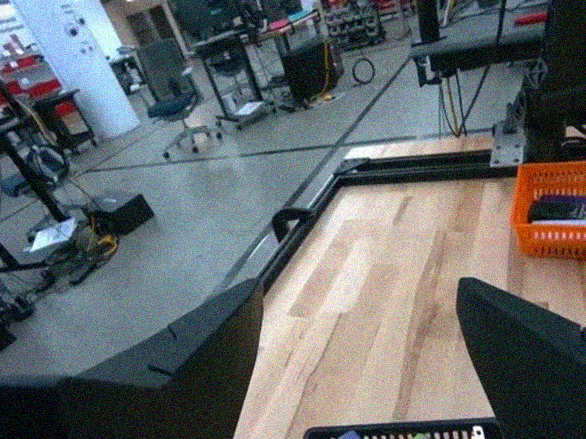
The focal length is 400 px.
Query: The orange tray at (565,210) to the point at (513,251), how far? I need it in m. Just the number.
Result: 0.08
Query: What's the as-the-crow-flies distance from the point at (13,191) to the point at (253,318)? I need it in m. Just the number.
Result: 4.29
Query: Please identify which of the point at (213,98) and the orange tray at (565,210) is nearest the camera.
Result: orange tray at (565,210)
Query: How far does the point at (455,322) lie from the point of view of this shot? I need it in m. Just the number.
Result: 0.42
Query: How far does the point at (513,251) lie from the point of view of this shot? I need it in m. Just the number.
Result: 0.48
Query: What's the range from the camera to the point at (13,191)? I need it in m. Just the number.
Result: 3.64
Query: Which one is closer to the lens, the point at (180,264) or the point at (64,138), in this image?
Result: point at (180,264)
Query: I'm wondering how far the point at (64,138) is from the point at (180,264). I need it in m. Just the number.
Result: 3.78
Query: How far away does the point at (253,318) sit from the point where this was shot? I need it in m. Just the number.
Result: 0.09
